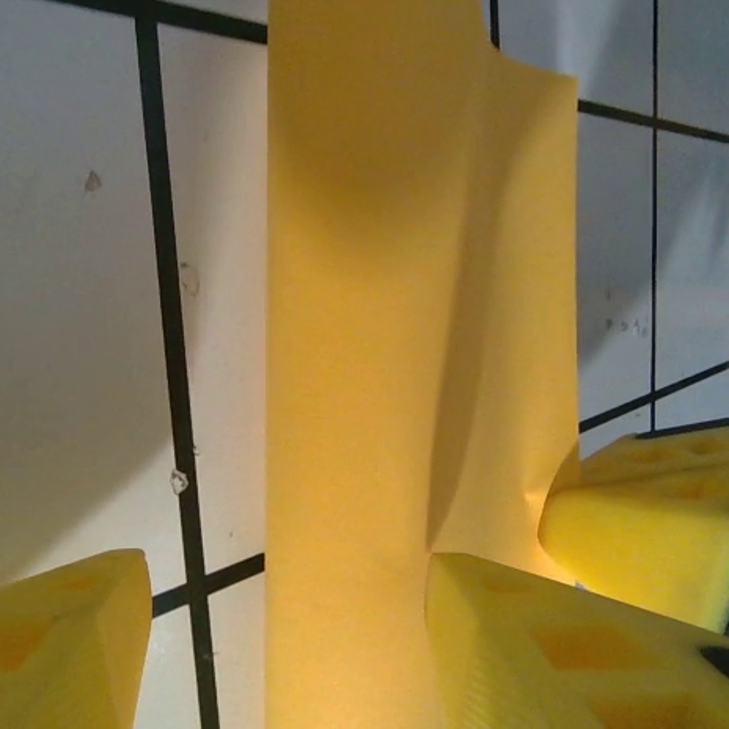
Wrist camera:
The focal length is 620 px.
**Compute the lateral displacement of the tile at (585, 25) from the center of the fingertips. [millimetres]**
Right 91mm.

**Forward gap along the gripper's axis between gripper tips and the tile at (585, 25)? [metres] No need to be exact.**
0.14m.

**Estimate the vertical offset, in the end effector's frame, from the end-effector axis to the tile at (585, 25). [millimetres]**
Up 79mm.

